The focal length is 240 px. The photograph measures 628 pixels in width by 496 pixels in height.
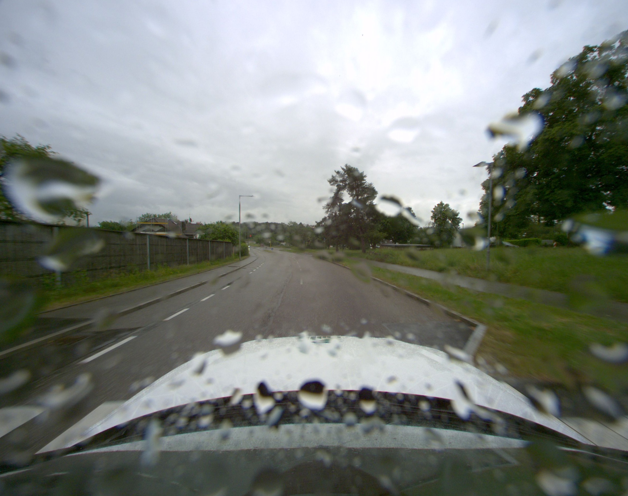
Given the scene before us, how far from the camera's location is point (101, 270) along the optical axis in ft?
32.2

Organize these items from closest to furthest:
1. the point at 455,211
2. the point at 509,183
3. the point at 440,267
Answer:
1. the point at 440,267
2. the point at 509,183
3. the point at 455,211

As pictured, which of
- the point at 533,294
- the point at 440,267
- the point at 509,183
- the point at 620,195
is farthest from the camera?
the point at 509,183

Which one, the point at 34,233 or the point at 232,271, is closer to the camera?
the point at 34,233

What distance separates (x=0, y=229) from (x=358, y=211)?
3476cm

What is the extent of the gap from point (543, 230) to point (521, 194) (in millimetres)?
39249

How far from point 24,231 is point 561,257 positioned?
19.0m

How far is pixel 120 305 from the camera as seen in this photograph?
6.70 meters

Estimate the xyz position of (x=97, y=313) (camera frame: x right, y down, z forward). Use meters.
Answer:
(-5.20, 1.55, 5.80)

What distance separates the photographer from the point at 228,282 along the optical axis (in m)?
11.5

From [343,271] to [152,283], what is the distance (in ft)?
32.1

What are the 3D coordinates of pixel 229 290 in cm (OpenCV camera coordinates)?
(-332, 164, 940)

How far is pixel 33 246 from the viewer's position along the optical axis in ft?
23.8

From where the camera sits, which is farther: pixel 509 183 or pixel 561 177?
pixel 509 183

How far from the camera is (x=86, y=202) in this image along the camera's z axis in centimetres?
881

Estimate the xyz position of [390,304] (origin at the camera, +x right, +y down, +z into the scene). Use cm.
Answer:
(205, 149, 631)

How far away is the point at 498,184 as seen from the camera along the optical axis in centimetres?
2233

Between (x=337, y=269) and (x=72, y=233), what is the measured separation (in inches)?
508

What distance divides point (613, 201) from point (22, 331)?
28.9 m

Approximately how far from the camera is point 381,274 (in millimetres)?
11099

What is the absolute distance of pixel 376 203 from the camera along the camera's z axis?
40328mm

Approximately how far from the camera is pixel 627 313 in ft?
16.4

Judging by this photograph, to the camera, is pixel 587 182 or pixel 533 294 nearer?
pixel 533 294
